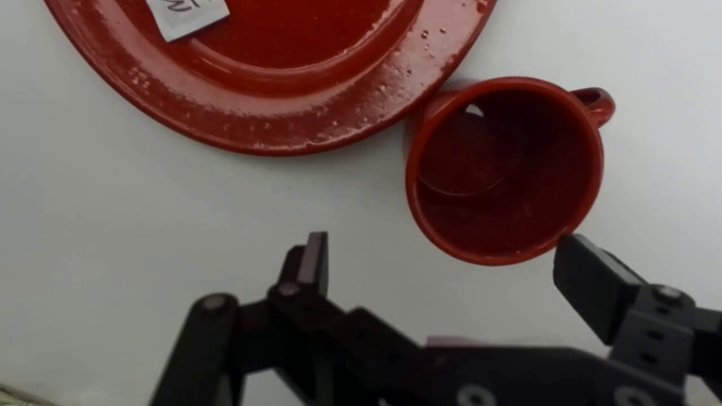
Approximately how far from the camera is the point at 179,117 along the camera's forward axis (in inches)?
9.52

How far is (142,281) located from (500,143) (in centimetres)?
26.6

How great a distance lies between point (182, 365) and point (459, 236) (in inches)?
6.10

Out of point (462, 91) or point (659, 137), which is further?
point (659, 137)

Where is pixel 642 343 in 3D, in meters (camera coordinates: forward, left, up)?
(0.089, -0.060, -0.030)

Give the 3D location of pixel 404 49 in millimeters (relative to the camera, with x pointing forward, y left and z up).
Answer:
(233, -23, 87)

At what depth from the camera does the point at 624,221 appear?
28.1cm

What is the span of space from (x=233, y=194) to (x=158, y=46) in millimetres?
98

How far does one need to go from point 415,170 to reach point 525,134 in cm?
10.2

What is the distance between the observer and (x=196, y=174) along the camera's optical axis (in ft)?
0.890

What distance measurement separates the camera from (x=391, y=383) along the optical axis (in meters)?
0.078

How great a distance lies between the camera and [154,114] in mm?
241

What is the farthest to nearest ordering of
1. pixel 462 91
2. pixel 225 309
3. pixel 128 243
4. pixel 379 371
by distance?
pixel 128 243 → pixel 462 91 → pixel 225 309 → pixel 379 371

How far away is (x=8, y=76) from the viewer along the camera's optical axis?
252 millimetres

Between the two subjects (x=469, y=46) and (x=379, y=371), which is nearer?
(x=379, y=371)

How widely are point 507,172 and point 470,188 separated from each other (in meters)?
0.025

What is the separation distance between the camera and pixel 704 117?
257mm

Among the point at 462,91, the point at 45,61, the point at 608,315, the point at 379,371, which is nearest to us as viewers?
the point at 379,371

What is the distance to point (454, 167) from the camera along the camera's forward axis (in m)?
0.266

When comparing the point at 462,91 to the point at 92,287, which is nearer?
the point at 462,91

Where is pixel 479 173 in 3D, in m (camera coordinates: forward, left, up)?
(0.268, -0.075, 0.020)

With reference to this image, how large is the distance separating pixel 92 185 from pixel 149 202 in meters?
0.038

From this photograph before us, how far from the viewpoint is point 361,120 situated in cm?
24.0
